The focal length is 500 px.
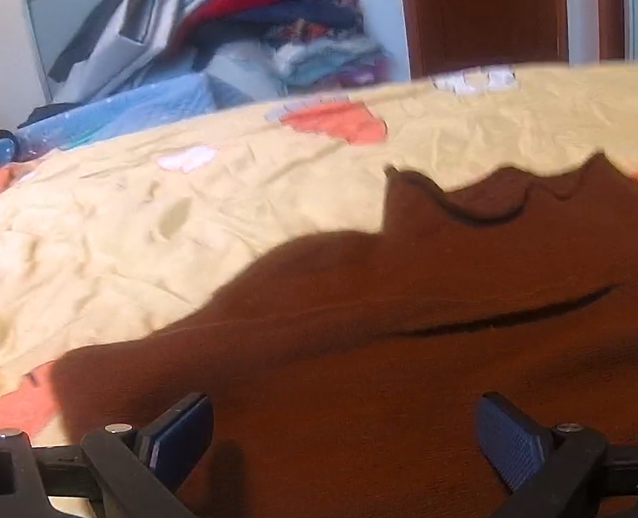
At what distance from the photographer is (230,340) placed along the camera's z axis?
183 millimetres

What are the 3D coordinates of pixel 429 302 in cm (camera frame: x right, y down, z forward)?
(4.4, 1.7, 19.5)

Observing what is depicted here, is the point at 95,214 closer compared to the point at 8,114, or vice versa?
the point at 95,214

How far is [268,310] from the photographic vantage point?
21.6 centimetres

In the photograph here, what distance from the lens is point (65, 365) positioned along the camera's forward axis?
0.591 feet

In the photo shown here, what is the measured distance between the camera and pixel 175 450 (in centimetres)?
10.9

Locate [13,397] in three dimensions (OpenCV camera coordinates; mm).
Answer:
(-151, 66, 206)

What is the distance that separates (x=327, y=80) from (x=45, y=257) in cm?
168.0

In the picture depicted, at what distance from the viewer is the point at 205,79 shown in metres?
0.806

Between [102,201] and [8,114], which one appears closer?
[102,201]

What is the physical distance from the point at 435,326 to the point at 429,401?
0.115ft

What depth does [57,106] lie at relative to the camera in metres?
1.617

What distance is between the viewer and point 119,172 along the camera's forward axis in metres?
0.449

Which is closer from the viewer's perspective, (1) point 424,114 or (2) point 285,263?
(2) point 285,263

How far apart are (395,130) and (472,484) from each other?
13.50 inches

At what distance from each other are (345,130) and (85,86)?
153.5cm

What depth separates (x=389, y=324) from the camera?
187 mm

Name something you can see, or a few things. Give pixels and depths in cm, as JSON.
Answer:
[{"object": "yellow floral quilt", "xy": [118, 249], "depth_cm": 31.1}, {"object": "high-necked sweater", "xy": [486, 343], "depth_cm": 17.5}]
